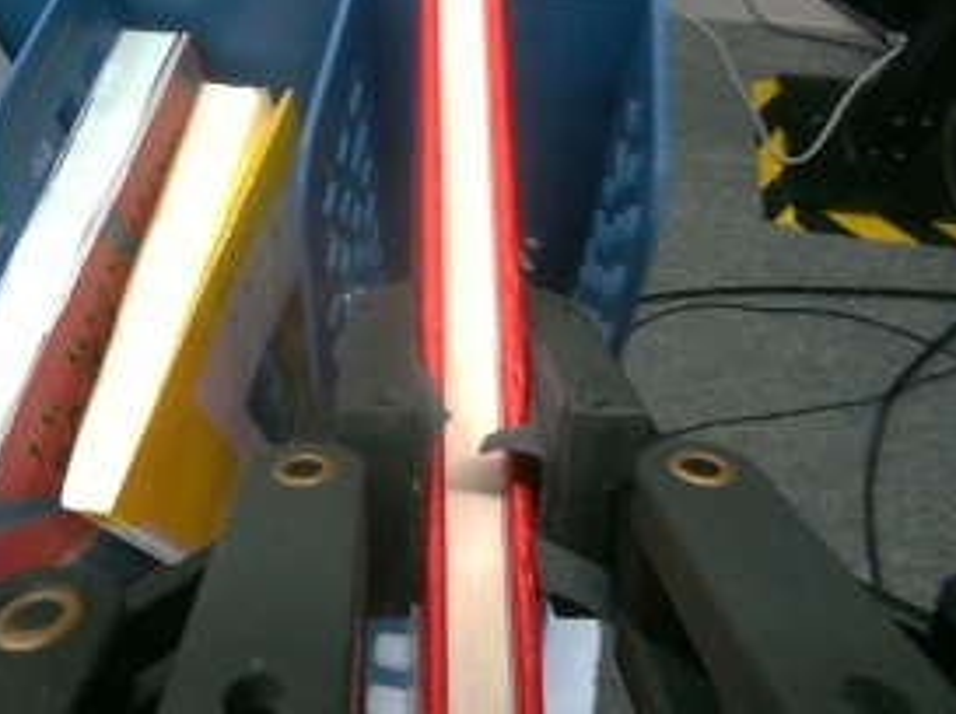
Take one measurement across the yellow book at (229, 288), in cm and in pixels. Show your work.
True span ≈ 14.9 cm
Edges: (146, 546), (291, 100)
Span in the image = √((291 − 146)² + (546 − 100)²) = 469 px
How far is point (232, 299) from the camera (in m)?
0.241
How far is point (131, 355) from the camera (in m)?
0.209
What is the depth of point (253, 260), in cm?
25.2
